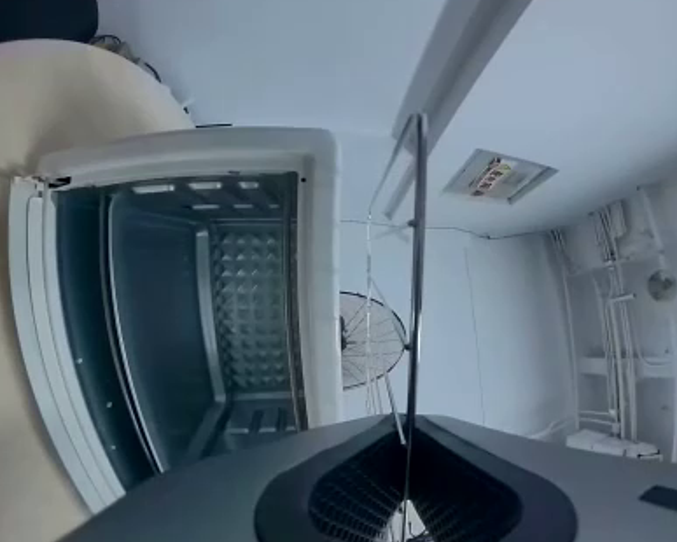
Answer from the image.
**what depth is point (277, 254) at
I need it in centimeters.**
Roughly 43.3 cm from the viewpoint.

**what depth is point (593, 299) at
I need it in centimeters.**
Roughly 158.7 cm from the viewpoint.

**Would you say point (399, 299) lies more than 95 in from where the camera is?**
no

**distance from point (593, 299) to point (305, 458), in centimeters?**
Approximately 266.0 cm.

